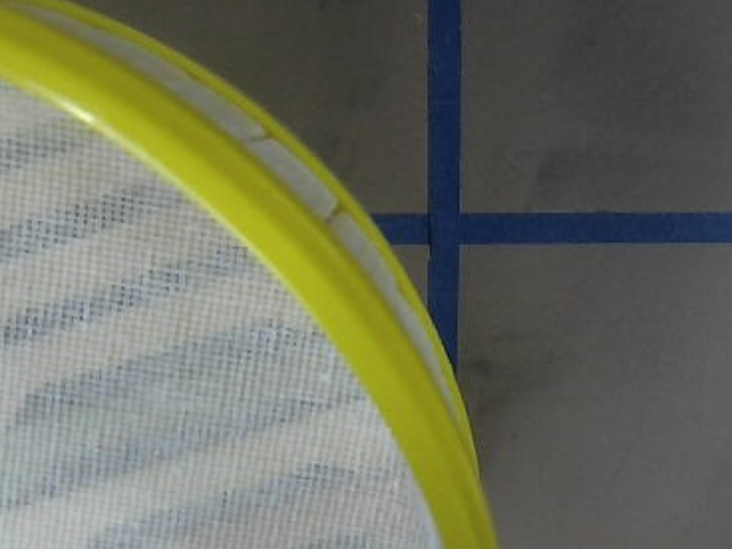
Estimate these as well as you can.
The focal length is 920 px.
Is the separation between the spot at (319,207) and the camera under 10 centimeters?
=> nope
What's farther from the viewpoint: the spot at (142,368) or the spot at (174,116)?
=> the spot at (142,368)
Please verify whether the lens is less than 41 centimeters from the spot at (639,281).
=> yep
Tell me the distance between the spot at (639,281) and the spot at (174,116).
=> approx. 20.9 centimeters
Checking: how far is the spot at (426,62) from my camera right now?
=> approx. 27.9 centimeters
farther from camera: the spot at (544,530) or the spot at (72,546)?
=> the spot at (544,530)
